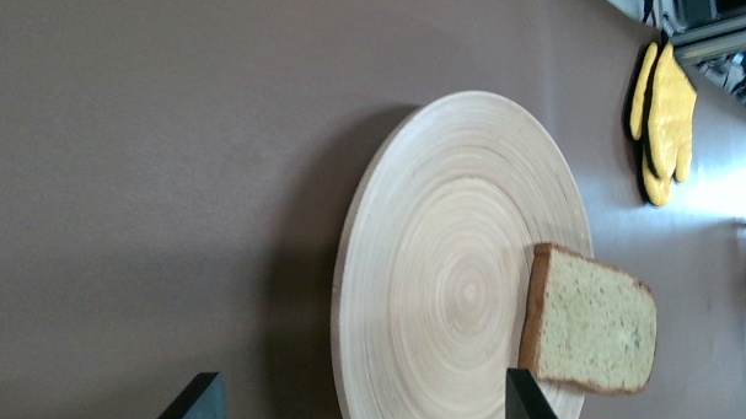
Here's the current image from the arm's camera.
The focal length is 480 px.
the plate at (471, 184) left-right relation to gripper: right
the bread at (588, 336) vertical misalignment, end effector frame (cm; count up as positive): -7.7
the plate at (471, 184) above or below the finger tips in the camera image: above
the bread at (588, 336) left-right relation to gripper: right
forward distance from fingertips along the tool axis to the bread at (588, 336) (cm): 24.0
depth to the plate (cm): 36.8
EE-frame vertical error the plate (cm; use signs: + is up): 5.5
